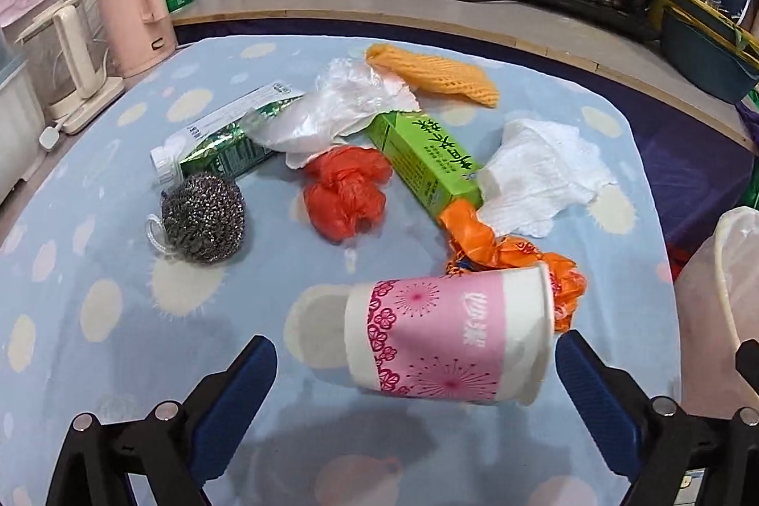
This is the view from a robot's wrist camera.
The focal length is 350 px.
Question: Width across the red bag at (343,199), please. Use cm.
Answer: 6.5cm

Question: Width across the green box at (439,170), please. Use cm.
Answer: 4.8cm

